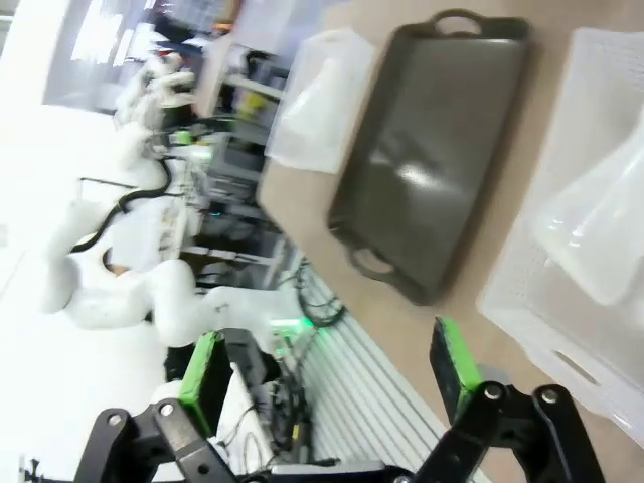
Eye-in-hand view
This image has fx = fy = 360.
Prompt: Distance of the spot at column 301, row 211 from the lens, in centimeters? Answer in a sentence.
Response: The z-distance from the camera to the spot at column 301, row 211 is 79.1 cm.

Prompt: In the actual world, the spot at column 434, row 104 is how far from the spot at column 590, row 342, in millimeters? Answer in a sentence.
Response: The spot at column 590, row 342 lies at a distance from the spot at column 434, row 104 of about 378 mm.

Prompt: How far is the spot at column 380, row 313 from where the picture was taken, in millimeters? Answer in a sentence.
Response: The spot at column 380, row 313 appears at a camera distance of 535 mm.

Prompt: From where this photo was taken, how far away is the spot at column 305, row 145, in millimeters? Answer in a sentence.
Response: From the viewpoint of this photo, the spot at column 305, row 145 is 820 mm away.

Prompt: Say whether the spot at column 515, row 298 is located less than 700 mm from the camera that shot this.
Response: yes

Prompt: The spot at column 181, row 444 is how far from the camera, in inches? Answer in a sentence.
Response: The spot at column 181, row 444 appears at a camera distance of 3.2 in.

